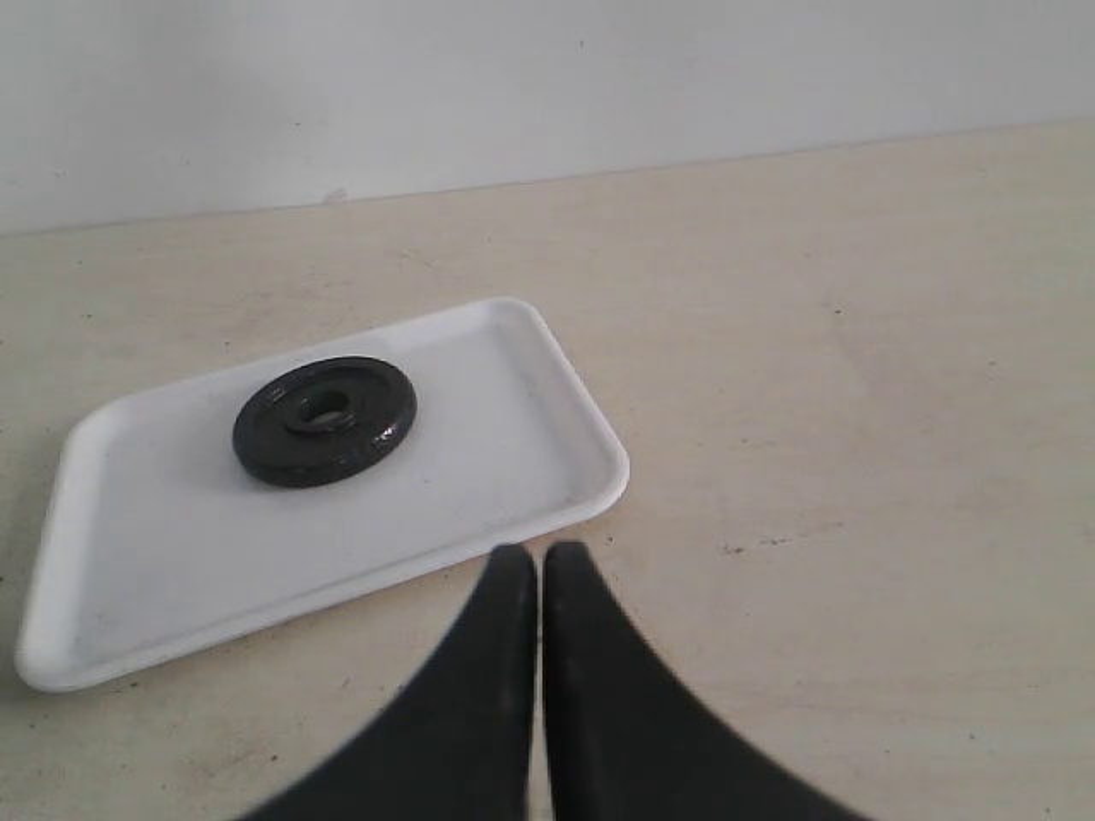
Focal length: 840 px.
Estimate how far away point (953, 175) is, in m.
0.581
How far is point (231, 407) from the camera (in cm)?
46.8
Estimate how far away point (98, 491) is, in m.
0.425
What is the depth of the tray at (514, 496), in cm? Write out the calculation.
True size ≈ 26.6 cm
Edges: (35, 565), (582, 383)
Apparent size = √((582 − 35)² + (565 − 383)²) = 576 px
Distance = focal length × true size / apparent size = 840 × 26.6 / 576 = 38.8 cm
